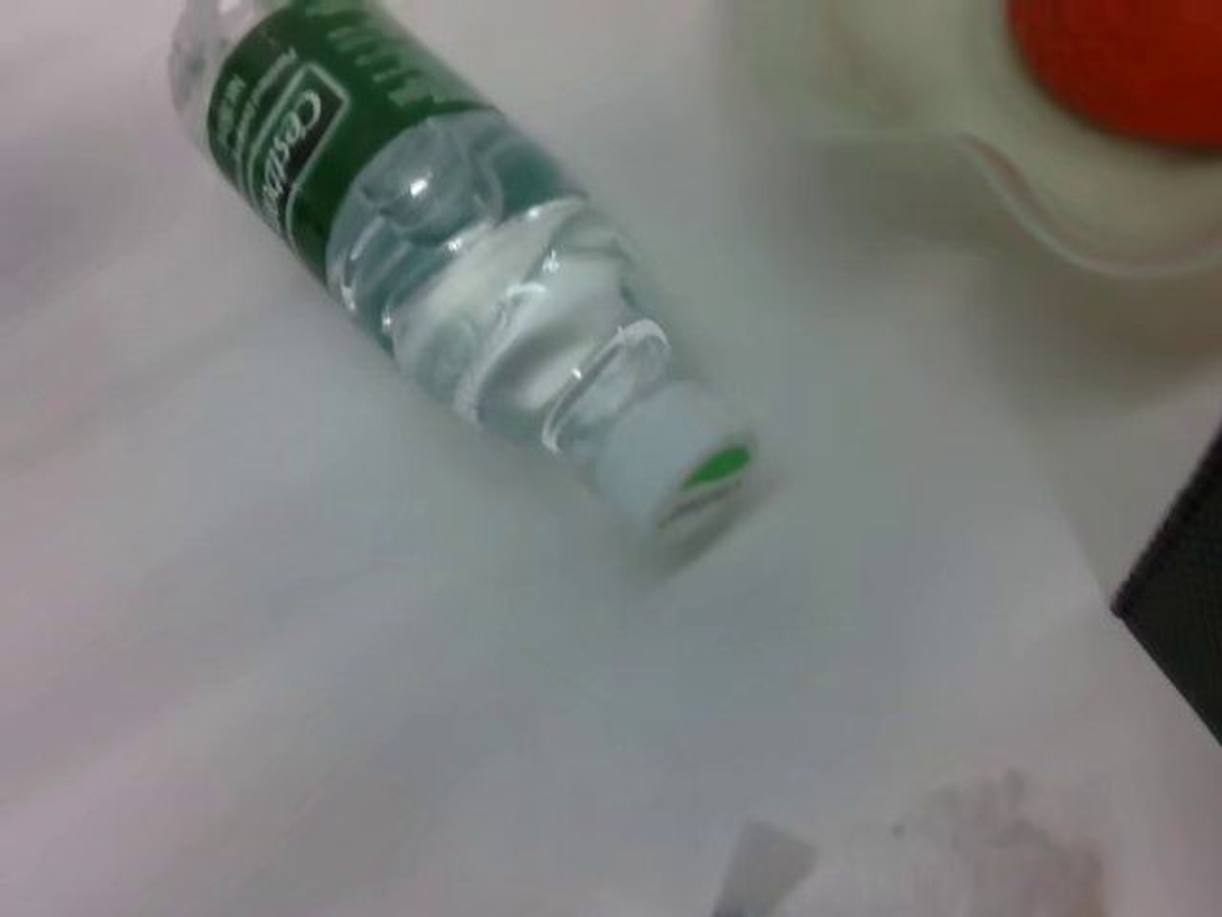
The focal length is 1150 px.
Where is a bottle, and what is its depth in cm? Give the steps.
Location: (447, 230)
Opposite edges: (368, 335), (556, 161)
Apparent span = sqrt((556 - 368)^2 + (335 - 161)^2) = 256 px
Physical span: about 5.9 cm
Distance from the camera = focal length * physical span / apparent span = 1150 * 5.9 / 256 = 26.5 cm
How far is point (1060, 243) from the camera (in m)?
0.281
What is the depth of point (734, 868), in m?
0.236
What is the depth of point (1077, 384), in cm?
26.6
